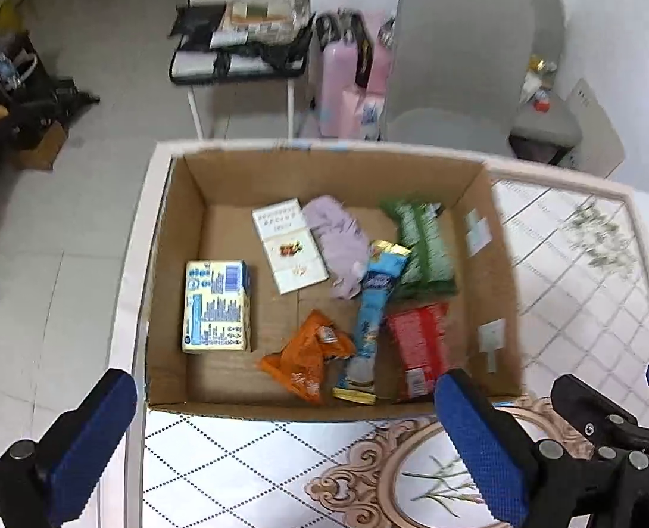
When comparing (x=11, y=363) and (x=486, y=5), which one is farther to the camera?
(x=11, y=363)

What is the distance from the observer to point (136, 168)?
51.44 inches

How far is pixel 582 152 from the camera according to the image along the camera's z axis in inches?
39.73

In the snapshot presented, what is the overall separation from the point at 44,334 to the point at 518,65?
174.1 cm

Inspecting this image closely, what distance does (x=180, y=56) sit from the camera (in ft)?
3.188

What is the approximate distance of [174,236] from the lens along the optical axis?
34.1 cm

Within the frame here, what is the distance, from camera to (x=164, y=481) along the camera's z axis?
32.1 centimetres

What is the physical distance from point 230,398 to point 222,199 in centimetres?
23.3

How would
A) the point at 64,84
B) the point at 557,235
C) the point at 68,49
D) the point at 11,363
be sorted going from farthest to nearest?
the point at 68,49 > the point at 64,84 > the point at 11,363 > the point at 557,235

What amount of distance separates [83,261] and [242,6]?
1.104 m

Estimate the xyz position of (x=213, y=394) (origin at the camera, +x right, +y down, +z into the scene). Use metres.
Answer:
(-0.116, 0.139, 0.358)

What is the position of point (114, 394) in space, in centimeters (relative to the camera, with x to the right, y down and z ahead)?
(-5.9, 3.7, 8.6)

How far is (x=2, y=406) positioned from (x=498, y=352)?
1549 millimetres

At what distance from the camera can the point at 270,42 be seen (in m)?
0.976

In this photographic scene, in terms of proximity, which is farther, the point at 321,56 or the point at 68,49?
the point at 68,49

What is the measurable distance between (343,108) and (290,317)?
0.867 metres

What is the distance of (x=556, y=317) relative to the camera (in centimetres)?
42.8

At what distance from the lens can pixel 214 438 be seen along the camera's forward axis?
34.8cm

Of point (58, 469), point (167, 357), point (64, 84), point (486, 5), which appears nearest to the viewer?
point (58, 469)

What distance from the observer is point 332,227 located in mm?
399

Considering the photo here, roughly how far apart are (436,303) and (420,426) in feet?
0.467

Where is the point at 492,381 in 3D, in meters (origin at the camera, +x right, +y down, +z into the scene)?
(0.176, 0.119, 0.337)

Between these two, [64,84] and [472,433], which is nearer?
[472,433]
